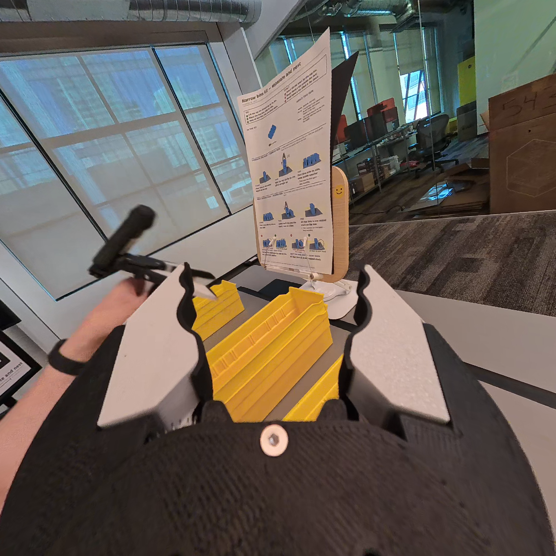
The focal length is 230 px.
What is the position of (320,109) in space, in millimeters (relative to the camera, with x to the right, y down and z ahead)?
(81, -321, 443)

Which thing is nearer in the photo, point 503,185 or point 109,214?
point 503,185

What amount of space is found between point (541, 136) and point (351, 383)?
107.43 inches

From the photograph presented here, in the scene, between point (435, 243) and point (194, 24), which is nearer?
point (435, 243)

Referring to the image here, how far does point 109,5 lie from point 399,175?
16.473 ft

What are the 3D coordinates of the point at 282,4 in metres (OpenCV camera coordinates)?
(0.050, -2.842, 2.426)

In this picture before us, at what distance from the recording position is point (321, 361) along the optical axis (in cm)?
48.4

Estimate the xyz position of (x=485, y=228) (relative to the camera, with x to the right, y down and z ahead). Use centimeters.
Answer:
(178.4, -42.4, 200.3)

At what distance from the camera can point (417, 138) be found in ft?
13.88

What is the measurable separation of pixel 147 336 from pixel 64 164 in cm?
334.9

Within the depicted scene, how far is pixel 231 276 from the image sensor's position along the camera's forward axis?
3457 mm

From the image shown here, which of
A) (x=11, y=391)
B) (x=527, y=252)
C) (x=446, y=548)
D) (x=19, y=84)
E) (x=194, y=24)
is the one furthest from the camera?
(x=194, y=24)

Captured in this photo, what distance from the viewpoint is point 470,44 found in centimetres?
480.6

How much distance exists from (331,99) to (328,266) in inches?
12.07

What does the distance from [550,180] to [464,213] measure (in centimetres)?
63.4

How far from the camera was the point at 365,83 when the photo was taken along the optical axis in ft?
15.88

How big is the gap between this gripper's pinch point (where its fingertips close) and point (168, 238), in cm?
323.6

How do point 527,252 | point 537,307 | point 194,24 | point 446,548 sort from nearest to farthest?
1. point 446,548
2. point 537,307
3. point 527,252
4. point 194,24

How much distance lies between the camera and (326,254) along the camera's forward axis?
19.50 inches

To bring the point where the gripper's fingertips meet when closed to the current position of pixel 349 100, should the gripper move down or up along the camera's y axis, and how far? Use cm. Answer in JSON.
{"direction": "up", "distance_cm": 352.1}

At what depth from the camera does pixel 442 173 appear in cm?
399.2

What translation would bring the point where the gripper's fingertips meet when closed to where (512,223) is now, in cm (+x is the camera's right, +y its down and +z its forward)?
(194.4, -44.1, 177.7)

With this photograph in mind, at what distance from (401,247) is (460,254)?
51.5cm

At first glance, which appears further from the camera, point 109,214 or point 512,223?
point 109,214

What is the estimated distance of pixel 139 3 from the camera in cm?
195.6

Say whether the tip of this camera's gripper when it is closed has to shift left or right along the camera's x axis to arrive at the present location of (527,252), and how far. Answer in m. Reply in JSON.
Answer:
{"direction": "right", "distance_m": 1.679}

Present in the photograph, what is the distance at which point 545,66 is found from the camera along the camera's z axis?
13.873ft
